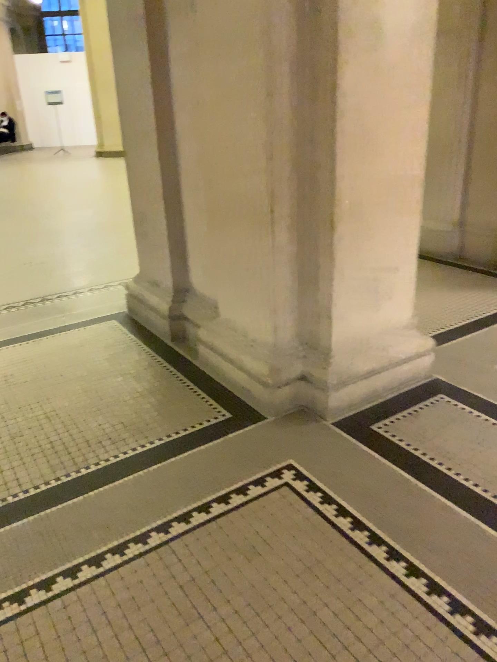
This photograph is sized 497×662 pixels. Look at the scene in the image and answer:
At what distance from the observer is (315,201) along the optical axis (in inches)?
92.6

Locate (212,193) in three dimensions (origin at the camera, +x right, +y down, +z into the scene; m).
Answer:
(-0.17, -0.64, 2.69)

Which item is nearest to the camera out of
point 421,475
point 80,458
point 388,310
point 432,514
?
point 432,514

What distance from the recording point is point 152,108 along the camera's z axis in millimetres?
2969

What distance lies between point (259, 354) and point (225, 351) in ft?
0.93

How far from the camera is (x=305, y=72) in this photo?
2135 mm

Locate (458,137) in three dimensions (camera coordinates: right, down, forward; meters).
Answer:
(1.70, -1.51, 4.43)

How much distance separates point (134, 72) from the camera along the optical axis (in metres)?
2.96

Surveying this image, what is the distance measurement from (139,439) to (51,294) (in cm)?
226

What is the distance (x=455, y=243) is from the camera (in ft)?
15.3

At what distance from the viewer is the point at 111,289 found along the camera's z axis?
4.39 metres

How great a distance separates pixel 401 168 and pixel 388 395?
106 cm

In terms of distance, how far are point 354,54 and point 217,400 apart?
1626 millimetres

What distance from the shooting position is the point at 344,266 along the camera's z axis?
2.41 meters

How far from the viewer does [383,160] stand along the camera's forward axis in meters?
2.35

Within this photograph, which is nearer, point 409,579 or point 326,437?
point 409,579

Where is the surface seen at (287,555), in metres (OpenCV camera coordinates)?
(0.13, 0.74, 1.75)

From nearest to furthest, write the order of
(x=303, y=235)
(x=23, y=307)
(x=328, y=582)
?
1. (x=328, y=582)
2. (x=303, y=235)
3. (x=23, y=307)

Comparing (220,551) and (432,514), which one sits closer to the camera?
(220,551)

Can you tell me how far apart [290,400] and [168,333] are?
1.09 metres

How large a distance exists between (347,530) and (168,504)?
0.64 meters

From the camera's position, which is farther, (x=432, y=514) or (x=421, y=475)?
(x=421, y=475)

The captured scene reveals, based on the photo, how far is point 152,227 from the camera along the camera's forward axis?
3303mm
